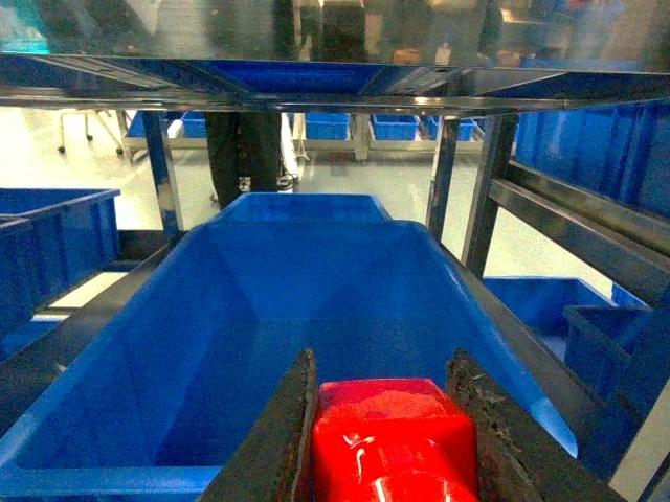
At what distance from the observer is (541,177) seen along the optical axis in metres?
0.82

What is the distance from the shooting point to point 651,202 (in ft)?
1.85

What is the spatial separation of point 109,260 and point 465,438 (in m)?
1.11

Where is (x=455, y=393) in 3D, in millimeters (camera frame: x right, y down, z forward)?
(23, 26, 84)

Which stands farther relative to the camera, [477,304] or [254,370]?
[254,370]

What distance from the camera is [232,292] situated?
0.64m

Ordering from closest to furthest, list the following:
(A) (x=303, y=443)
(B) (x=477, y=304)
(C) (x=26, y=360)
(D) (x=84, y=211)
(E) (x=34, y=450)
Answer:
(A) (x=303, y=443), (E) (x=34, y=450), (B) (x=477, y=304), (C) (x=26, y=360), (D) (x=84, y=211)

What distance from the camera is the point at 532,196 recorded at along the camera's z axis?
80.5cm

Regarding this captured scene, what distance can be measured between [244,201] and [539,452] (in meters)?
0.97

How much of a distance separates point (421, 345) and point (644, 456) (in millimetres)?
262

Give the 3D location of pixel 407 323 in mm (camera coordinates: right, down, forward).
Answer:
(102, 93, 639)

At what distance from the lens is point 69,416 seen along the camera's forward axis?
0.911 ft

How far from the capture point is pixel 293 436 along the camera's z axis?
70mm

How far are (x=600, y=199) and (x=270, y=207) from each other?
0.70 metres

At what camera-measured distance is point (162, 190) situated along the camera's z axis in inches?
39.65

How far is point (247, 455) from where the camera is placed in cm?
6.8

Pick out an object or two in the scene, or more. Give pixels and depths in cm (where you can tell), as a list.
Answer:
- shelf [315,101]
- glossy red block [393,440]: 7.5 cm
- royal-blue crate [263,315]: 66.3 cm

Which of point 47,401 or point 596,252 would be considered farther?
point 596,252
